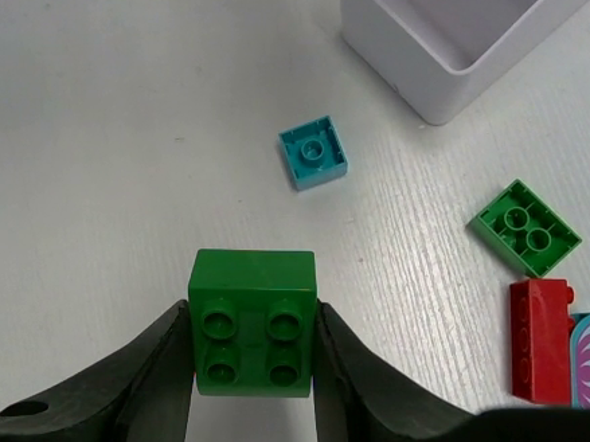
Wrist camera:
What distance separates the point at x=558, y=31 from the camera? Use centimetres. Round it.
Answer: 33 cm.
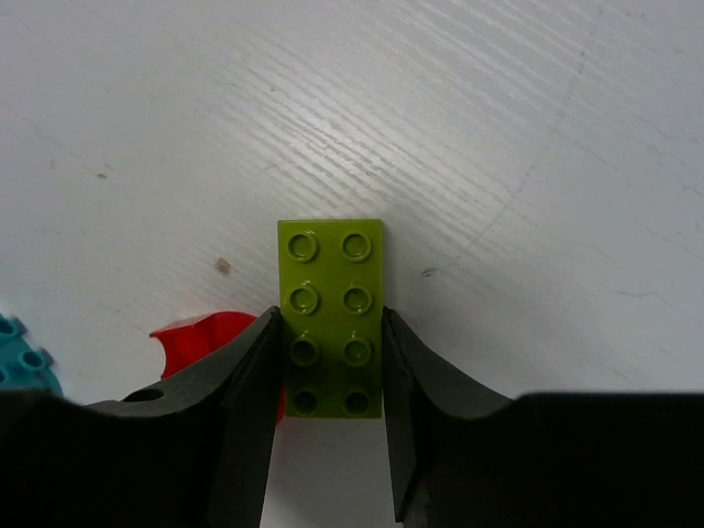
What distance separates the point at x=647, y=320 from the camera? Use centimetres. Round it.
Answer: 15 cm.
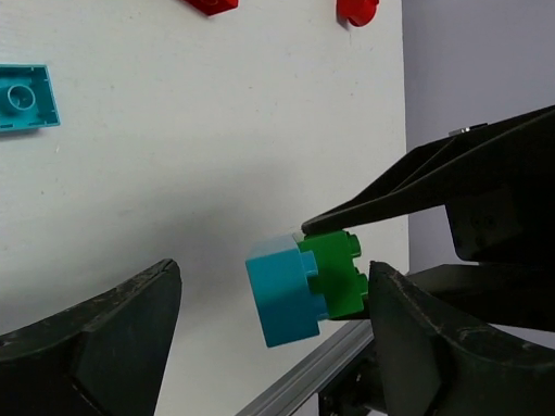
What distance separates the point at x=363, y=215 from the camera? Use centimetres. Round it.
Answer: 17 cm.
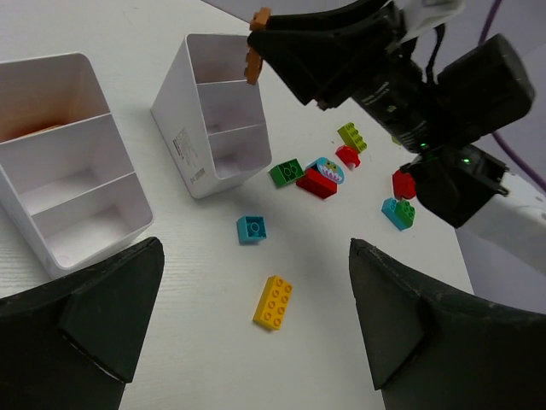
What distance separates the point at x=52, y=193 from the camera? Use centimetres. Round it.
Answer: 35 cm.
